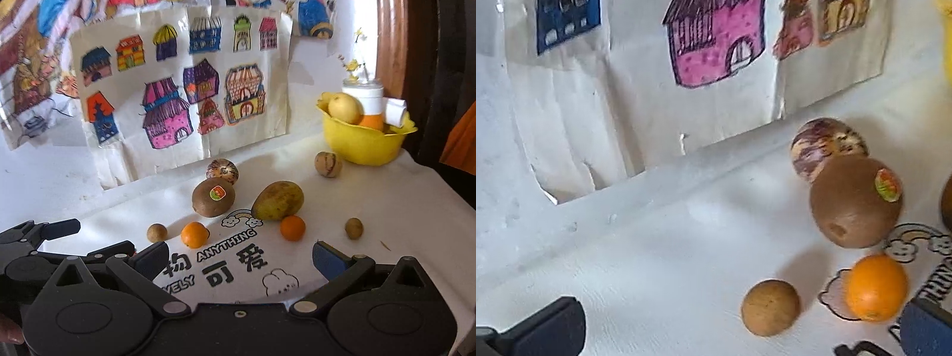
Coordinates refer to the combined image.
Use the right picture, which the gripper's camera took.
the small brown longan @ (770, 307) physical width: 0.030 m.
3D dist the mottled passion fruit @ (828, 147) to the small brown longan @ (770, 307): 0.135 m.
